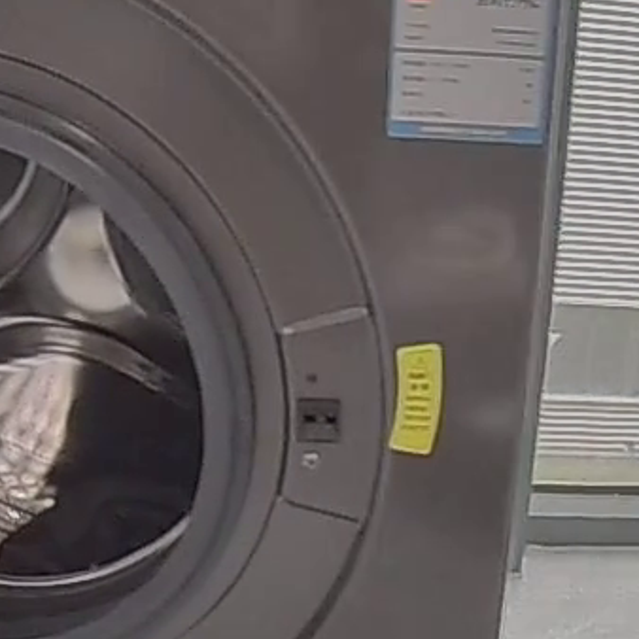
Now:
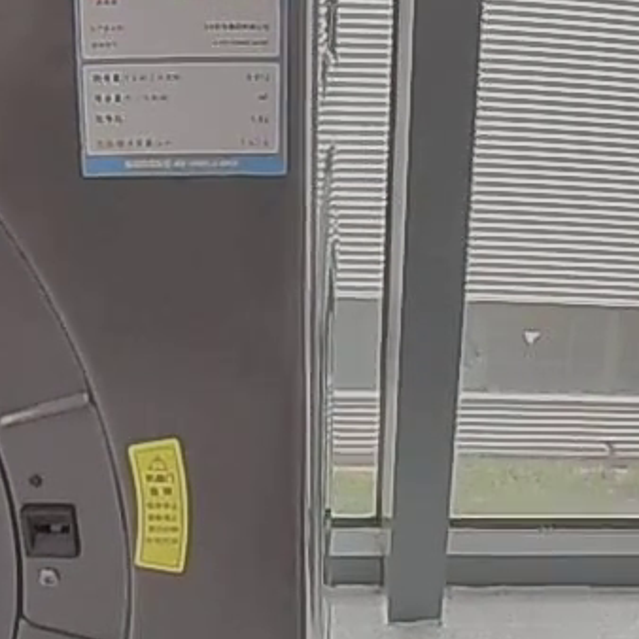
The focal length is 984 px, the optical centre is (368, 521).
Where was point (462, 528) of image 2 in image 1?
[542, 492]
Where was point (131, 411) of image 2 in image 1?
[402, 321]
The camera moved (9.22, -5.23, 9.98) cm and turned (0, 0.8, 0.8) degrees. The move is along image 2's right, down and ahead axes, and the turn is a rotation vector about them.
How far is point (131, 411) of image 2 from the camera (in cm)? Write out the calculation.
Match in image 1: (402, 321)
Lens distortion: small
Corrected for the turn = (402, 321) rotated by (0, -0.8, -0.8) degrees = (385, 321)
Parallax in x = 385 - 131 = 254 px
Pixels from centre = 385 - 368 = 17 px
Depth = (focal length * move right - pixels from centre * move ahead) / parallax = (984 * 9.22 - 17 * 9.98) / 254 = (9072.48 - 169.66) / 254 = 8902.82 / 254 = 35.1 cm
